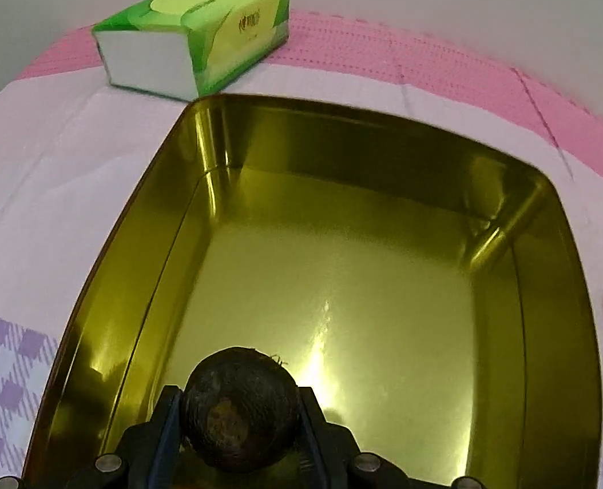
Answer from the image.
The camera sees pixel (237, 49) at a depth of 9.0 in.
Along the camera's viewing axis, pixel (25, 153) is 7.7 in out.
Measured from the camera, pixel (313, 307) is 5.7 in away.
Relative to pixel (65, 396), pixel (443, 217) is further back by 4.0 in.
